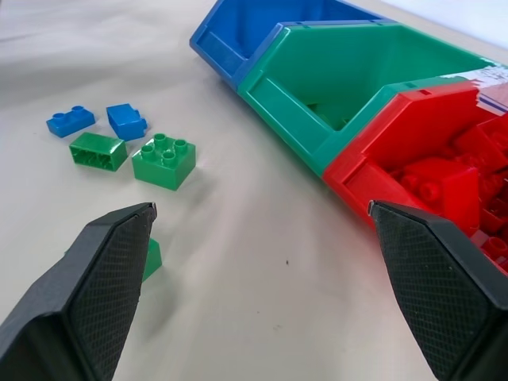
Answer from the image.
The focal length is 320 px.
Query: If the camera pans right, does the green block located at (163, 163) leave the frame later or earlier than whatever is at the centre right now?
[A] earlier [B] later
Result: A
Query: In a mirror-image copy of this photo, is the blue block located at (62, 125) to the right or left of the green block located at (163, 163)?
[A] left [B] right
Result: B
